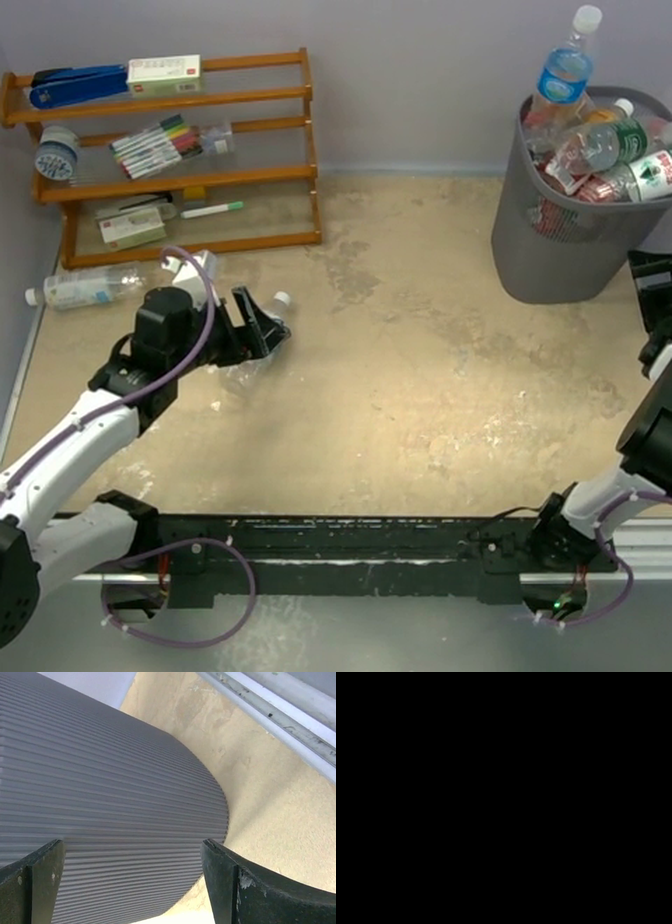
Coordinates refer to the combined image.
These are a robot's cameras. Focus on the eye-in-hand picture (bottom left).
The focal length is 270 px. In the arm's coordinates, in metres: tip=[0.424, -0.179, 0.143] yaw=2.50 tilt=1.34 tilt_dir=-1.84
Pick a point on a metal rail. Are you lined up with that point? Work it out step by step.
Metal rail: at (300, 720)
Where the gripper would land if it went straight down: (263, 854)
Offset right in the image ≈ 0.043 m
Offset up in the image ≈ 0.102 m
Image right, in the arm's axes = (cos(yaw), sin(yaw)) = (cos(2.50), sin(2.50)) = (-0.801, 0.598)
Image up, in the arm's axes = (-sin(yaw), cos(yaw)) = (-0.598, -0.801)
Move = offset right · image right + offset up · image up = 0.043 · (-0.801, 0.598) + 0.102 · (-0.598, -0.801) = (-0.095, -0.056) m
Goal = tip + move = (0.424, -0.179) + (-0.095, -0.056) = (0.329, -0.235) m
Length of the move = √((-0.095)² + (-0.056)²) = 0.110 m
Lined up (within 0.02 m)? 0.110 ≥ 0.02, so no
